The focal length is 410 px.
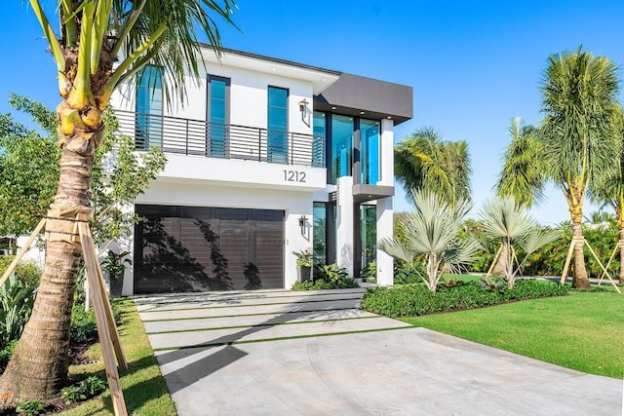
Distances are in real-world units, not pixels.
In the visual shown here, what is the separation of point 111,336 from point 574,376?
5.22 meters

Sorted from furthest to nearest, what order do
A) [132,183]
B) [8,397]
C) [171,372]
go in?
1. [132,183]
2. [171,372]
3. [8,397]

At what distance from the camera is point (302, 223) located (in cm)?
1379

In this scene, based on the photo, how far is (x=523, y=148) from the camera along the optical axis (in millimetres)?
17281

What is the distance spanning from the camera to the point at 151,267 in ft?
39.0

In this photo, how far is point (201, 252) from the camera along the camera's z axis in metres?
12.5

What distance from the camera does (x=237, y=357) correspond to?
5.50m

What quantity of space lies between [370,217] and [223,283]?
7335mm

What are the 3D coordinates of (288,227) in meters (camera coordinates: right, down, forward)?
(-0.80, 0.65, 13.64)

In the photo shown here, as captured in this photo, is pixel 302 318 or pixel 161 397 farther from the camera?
pixel 302 318

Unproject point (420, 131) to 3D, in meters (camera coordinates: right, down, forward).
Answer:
(5.83, -4.13, 21.88)

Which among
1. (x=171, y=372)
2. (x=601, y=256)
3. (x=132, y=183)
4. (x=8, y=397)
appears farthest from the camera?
(x=601, y=256)

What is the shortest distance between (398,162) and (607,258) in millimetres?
10167

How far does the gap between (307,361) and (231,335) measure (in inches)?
76.0

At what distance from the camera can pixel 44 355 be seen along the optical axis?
3764mm

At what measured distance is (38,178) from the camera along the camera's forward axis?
25.3 feet

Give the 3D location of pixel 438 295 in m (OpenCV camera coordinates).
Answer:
(2.93, 2.04, 9.48)

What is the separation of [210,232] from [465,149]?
15.6 metres

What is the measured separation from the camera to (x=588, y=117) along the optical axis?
1241cm

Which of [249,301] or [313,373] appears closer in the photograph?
[313,373]

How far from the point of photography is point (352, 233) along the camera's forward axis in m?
15.0

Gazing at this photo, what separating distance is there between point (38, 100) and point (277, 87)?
7009mm

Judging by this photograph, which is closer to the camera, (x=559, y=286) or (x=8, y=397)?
(x=8, y=397)
